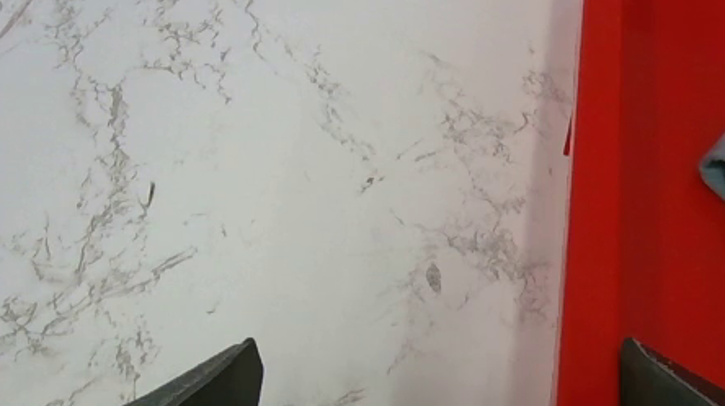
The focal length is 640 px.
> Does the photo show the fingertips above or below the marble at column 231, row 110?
Below.
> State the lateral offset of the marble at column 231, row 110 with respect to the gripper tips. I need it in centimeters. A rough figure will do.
Left 10 cm.
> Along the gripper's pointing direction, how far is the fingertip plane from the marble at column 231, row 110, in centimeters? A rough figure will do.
17 cm.
